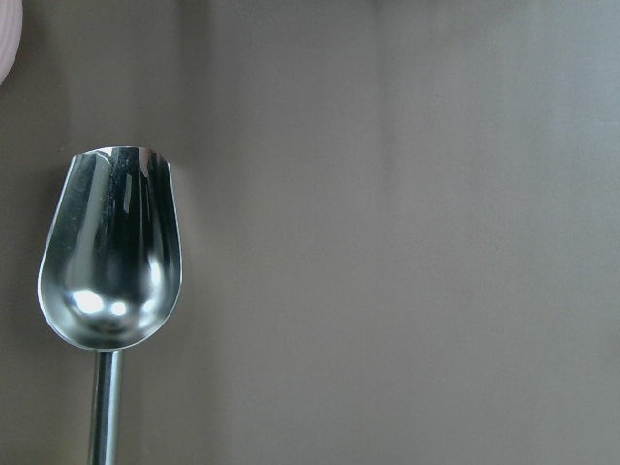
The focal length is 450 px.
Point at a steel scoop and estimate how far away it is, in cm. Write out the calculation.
Location: (110, 265)
Endpoints: (38, 286), (167, 318)
Size in the image = sqrt((167 - 38)^2 + (318 - 286)^2) = 133 px
Actual size ≈ 9.0 cm
Depth = focal length * actual size / size in the image = 450 * 9.0 / 133 = 30.5 cm
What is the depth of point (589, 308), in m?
0.38
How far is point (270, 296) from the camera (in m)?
0.36
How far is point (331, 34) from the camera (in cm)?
35.3
